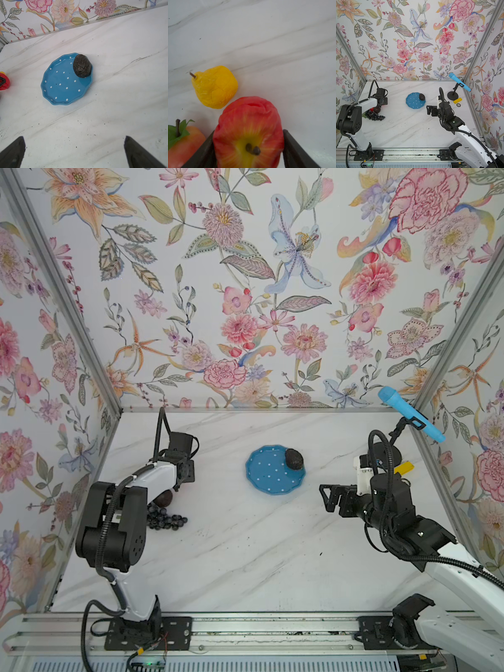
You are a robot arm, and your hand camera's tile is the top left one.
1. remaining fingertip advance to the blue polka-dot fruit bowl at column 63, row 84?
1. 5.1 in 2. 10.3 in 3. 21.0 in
2
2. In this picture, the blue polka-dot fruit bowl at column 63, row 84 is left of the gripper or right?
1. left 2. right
1
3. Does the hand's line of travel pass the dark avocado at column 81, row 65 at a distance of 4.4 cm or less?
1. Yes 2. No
1
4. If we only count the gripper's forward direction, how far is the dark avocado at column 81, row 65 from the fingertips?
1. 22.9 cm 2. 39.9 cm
1
